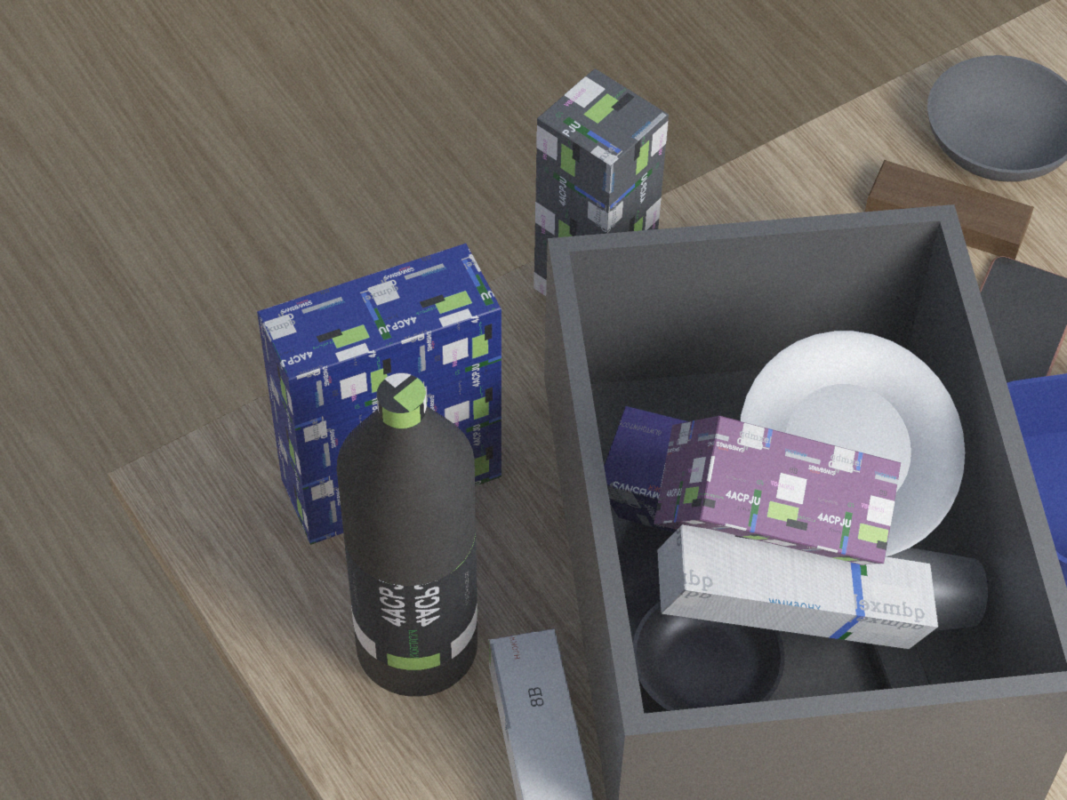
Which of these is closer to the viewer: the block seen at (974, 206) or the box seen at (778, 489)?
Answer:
The box.
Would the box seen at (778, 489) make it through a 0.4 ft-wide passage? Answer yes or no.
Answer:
Yes.
